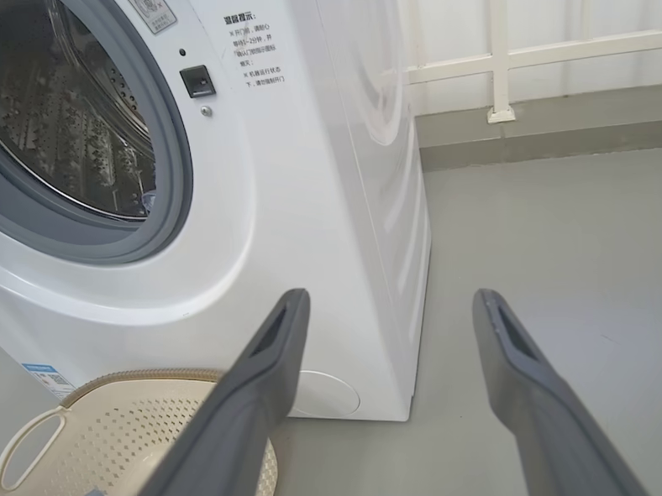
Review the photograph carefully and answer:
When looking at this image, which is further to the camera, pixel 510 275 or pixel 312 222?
pixel 510 275

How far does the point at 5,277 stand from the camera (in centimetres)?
53.4

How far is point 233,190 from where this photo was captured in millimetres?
375

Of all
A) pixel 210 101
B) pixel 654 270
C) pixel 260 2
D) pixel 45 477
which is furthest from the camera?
pixel 654 270

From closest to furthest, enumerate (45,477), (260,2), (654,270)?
(260,2), (45,477), (654,270)

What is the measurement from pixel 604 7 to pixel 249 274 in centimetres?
103.2

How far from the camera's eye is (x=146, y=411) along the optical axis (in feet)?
1.948

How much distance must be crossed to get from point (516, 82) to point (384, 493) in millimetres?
1094

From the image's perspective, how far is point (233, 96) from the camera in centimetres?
31.7

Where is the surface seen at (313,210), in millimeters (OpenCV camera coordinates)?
(-13, -31, 351)

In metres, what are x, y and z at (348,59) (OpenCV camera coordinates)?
(0.015, -0.159, 0.346)

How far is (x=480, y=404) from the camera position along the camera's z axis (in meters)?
0.531

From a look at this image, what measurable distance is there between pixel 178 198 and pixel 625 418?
1.804 feet

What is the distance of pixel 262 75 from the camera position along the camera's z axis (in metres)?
0.289

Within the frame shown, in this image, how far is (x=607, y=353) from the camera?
529mm

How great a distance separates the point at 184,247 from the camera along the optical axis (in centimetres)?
44.2

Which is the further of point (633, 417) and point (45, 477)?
point (45, 477)

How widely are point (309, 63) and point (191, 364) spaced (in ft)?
1.346

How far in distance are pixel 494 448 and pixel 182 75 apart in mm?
505

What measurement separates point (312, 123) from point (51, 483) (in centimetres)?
53.0

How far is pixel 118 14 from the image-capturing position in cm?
30.5

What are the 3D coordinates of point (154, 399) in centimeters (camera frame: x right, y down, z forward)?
(-22.9, 20.1, 58.1)

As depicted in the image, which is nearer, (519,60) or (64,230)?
(64,230)
